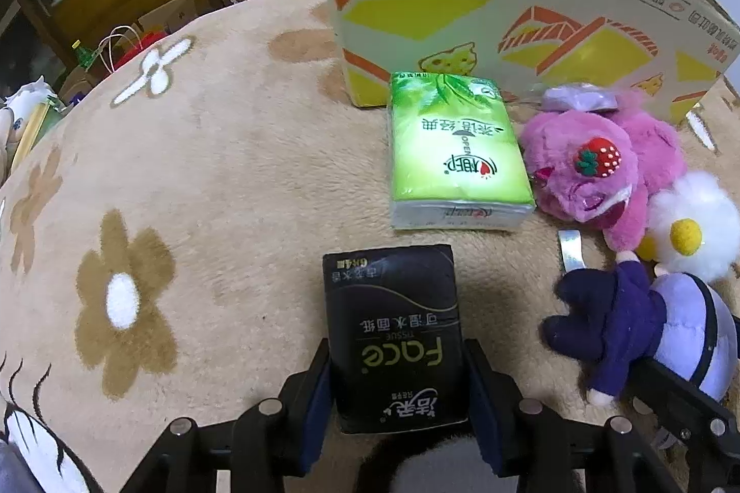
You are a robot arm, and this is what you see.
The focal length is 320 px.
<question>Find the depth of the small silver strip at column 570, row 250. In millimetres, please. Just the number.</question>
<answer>128</answer>
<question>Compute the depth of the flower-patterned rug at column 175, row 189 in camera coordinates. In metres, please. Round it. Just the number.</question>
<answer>0.14</answer>
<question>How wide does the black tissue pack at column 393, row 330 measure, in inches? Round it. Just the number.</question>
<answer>2</answer>
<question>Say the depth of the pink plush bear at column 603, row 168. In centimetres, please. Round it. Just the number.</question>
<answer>10</answer>
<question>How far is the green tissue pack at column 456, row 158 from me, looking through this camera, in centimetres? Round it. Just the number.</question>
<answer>11</answer>
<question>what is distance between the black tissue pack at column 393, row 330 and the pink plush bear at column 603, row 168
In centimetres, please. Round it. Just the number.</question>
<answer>10</answer>
